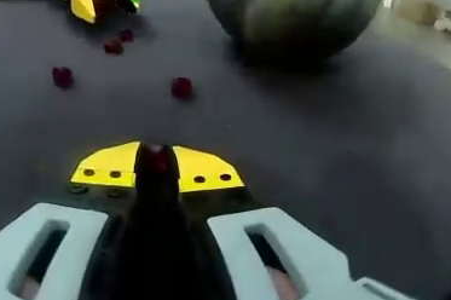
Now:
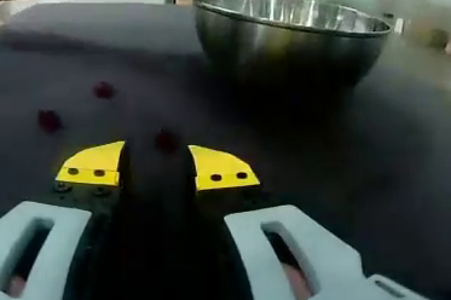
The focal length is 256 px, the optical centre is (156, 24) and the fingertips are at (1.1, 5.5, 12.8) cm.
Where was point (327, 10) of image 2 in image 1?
out of view
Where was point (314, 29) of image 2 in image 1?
out of view
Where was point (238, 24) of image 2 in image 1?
out of view
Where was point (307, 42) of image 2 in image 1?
out of view
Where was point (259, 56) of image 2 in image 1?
[265, 7]
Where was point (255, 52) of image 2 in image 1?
[262, 4]
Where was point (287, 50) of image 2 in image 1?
[291, 2]
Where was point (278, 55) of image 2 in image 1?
[283, 6]
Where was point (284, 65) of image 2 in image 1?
[289, 17]
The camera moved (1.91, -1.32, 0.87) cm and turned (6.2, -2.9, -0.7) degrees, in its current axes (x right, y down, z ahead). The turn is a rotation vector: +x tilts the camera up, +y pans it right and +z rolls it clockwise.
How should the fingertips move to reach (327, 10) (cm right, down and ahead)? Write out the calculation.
Same point in image 1: out of view, so can't triangulate
Depth ~ 25.5 cm
Right of the camera ~ 20.2 cm
Down from the camera ~ -1.7 cm
From the fingertips = (right, down, depth) - fingertips = (20.2, -1.7, 25.5) - (1.1, 5.5, 12.8) = (19.1, -7.2, 12.7) cm
Between the fingers? no
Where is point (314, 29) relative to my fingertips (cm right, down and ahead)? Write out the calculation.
Same point in image 1: out of view, so can't triangulate
Depth ~ 13.3 cm
Right of the camera ~ 9.5 cm
Down from the camera ~ 0.3 cm
From the fingertips = (right, down, depth) - fingertips = (9.5, 0.3, 13.3) - (1.1, 5.5, 12.8) = (8.4, -5.2, 0.5) cm
Between the fingers? no
